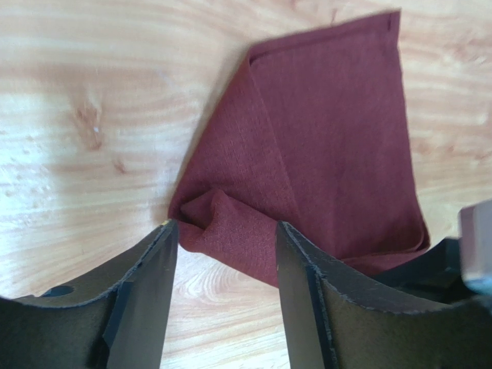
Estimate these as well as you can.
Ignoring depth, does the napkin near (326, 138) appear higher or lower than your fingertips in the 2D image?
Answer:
Higher
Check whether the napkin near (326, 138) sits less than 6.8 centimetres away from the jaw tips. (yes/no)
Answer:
No
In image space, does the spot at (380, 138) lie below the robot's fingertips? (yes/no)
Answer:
No
